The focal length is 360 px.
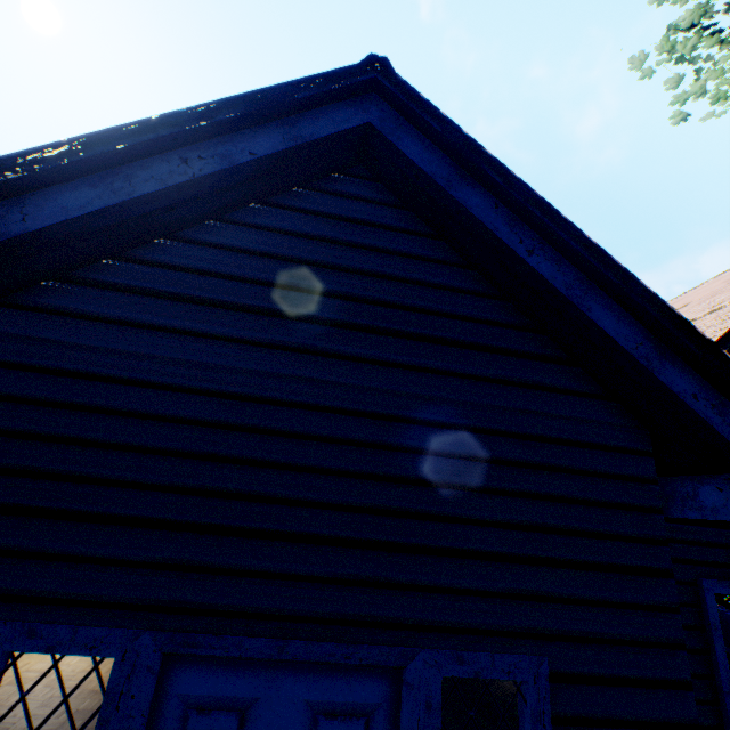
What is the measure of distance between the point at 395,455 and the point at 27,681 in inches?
283

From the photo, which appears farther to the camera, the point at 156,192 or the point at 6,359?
the point at 6,359

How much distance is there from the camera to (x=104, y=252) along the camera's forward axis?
82.4 inches

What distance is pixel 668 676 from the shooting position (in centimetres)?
187

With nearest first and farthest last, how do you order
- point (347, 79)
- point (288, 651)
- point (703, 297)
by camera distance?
point (288, 651), point (347, 79), point (703, 297)

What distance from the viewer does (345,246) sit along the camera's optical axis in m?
2.43

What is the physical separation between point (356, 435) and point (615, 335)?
1454 mm

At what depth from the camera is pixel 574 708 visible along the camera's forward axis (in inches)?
69.2

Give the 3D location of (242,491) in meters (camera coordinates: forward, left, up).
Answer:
(1.84, 0.62, -0.64)

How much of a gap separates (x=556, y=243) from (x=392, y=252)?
3.24ft

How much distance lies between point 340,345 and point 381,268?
2.04ft

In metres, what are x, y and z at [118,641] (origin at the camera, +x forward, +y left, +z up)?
(1.56, 1.06, -1.18)

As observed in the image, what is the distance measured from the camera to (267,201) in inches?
96.6

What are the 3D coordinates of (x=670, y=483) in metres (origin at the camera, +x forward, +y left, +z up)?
(2.47, -2.07, -0.80)

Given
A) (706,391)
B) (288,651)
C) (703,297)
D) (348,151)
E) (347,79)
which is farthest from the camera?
(703,297)

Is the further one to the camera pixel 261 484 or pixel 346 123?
pixel 346 123

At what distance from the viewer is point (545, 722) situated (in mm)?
1711

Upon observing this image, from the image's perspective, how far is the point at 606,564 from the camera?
2.01 meters

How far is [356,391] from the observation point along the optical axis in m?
2.11

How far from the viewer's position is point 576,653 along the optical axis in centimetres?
184

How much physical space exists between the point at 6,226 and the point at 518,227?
2.44 metres

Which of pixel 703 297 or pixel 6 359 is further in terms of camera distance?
pixel 703 297

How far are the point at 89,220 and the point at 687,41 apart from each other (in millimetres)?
5886
